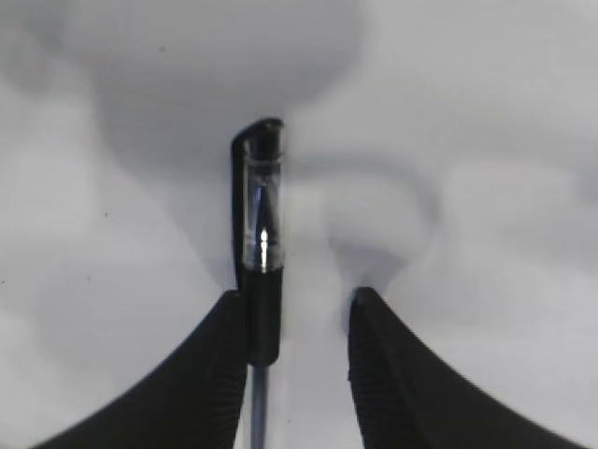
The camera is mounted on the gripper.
- the pen @ (263,216) distance from viewpoint: 4.1 inches
- pixel (256,413) distance from viewpoint: 5.5 inches
- pixel (408,293) distance from viewpoint: 4.4 inches
- pixel (214,416) distance from viewpoint: 3.1 inches
- pixel (291,144) distance from viewpoint: 4.0 inches
- pixel (168,195) distance from viewpoint: 4.6 inches
- depth at pixel (166,142): 4.3 inches
- depth of pixel (489,312): 4.3 inches
